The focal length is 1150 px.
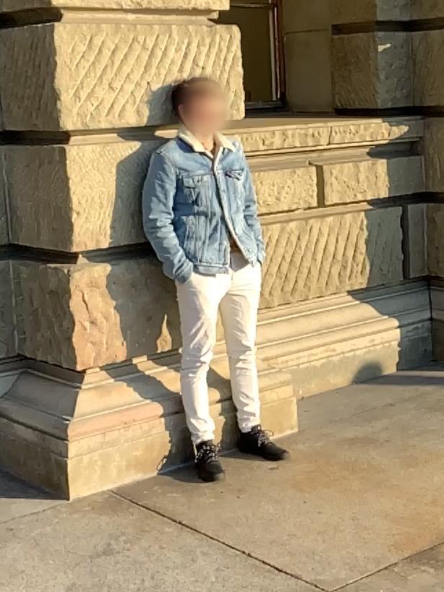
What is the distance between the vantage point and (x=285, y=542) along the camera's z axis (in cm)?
427

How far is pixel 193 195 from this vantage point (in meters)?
4.92

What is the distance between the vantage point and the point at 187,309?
196 inches

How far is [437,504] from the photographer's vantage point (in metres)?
4.54

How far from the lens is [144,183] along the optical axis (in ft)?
16.3

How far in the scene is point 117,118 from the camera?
4.92 metres

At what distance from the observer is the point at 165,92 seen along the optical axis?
4.90 m
